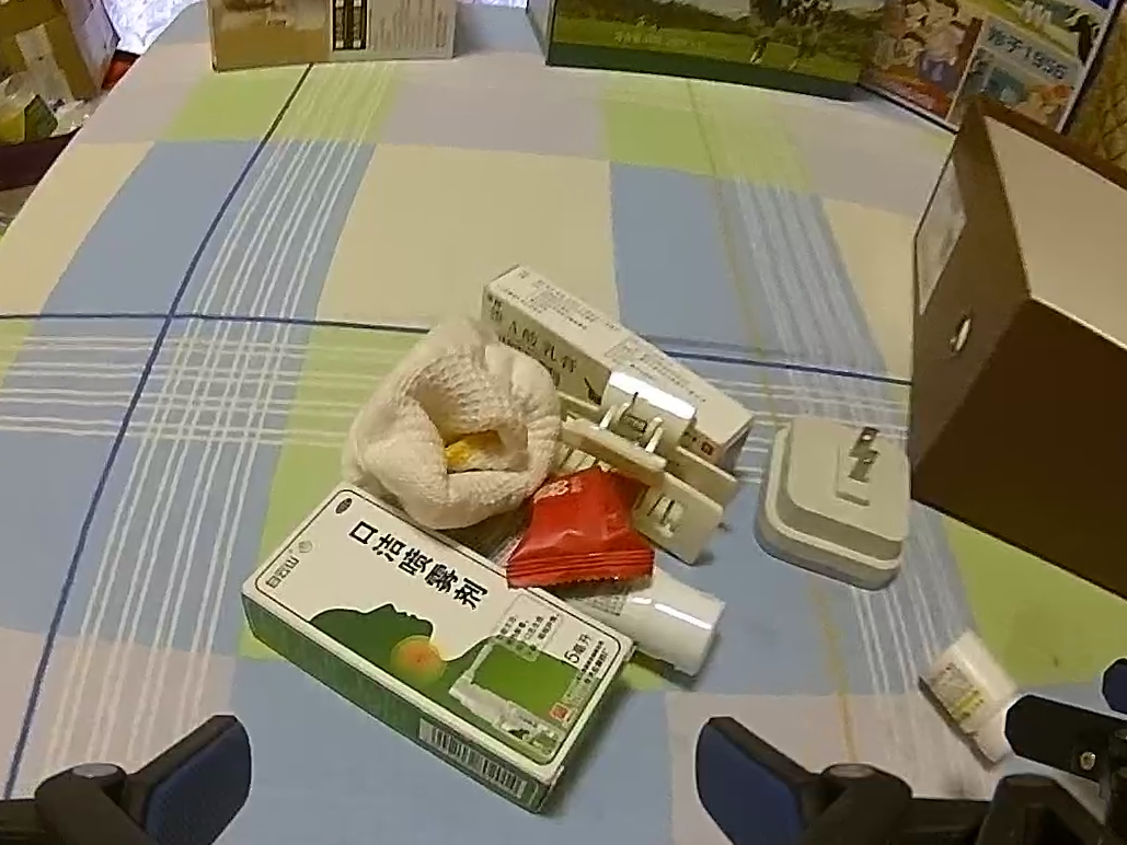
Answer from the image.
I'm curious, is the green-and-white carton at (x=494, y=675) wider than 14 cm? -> Nope
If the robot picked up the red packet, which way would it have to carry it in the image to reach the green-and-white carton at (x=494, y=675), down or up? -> Down
